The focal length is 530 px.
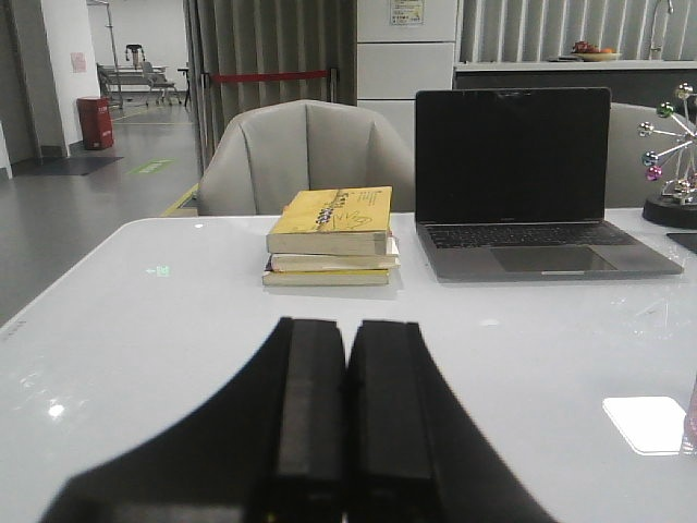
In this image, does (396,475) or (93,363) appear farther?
(93,363)

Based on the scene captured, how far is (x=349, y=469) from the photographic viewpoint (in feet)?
0.24

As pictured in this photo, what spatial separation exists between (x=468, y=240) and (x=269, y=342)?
0.69 metres

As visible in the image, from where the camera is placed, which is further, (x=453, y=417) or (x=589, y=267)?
(x=589, y=267)

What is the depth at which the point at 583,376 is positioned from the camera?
18.27 inches

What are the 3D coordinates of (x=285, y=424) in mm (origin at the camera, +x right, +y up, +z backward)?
(-10, -29, -82)

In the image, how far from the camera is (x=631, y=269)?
2.158 feet

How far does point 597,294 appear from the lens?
61.4 cm

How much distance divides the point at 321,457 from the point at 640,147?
1.17m

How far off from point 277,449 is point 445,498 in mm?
24

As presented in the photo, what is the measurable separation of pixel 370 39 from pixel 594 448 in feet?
10.17

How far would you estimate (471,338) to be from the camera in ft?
1.73

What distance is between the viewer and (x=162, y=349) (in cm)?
51.6

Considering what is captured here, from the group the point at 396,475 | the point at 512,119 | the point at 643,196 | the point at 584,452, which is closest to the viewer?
the point at 396,475

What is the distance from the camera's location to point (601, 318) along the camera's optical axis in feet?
1.84

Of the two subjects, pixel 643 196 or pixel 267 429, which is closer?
pixel 267 429

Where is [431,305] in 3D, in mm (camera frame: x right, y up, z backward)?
(92, -76, -594)

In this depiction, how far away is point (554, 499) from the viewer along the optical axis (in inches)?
13.32

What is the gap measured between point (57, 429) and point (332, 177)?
0.87 metres

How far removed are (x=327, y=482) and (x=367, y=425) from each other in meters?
0.01

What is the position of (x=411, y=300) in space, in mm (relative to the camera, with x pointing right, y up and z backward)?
(70, -72, -606)

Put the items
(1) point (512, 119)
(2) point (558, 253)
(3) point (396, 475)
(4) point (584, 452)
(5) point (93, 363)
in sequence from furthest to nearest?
(1) point (512, 119)
(2) point (558, 253)
(5) point (93, 363)
(4) point (584, 452)
(3) point (396, 475)

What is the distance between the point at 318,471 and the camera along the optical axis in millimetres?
72
